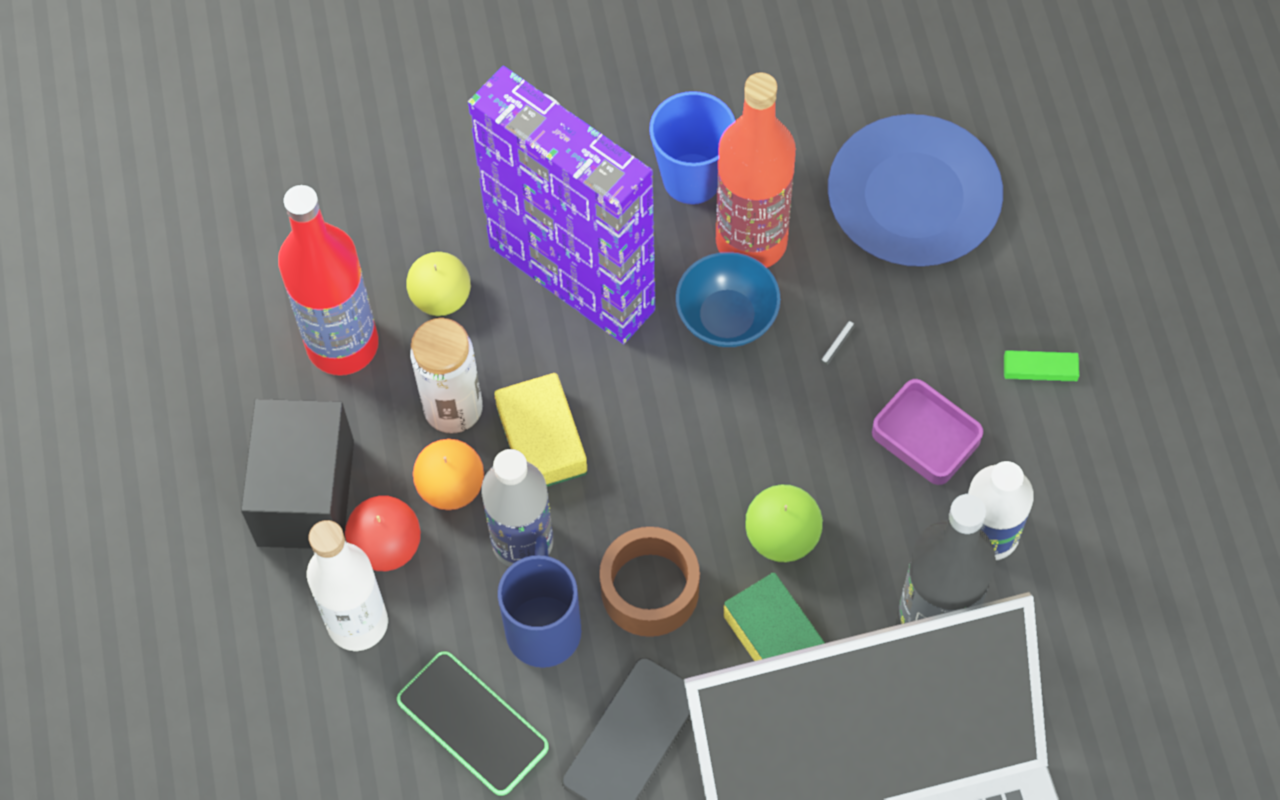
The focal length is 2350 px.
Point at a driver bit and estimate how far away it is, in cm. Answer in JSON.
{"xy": [837, 343], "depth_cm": 245.0}
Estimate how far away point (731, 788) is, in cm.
219.0
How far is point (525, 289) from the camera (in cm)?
249.1
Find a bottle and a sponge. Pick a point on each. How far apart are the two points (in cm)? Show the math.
Bottle: at (1003, 504), depth ~ 225.3 cm
Sponge: at (770, 620), depth ~ 229.2 cm
Gap in the image plane ~ 24.9 cm
Depth gap = 229.2 - 225.3 = 3.9 cm
Total distance = sqrt(gap in the image plane**2 + depth gap**2) = sqrt(24.9**2 + 3.9**2) = 25.2 cm
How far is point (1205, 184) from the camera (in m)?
2.534
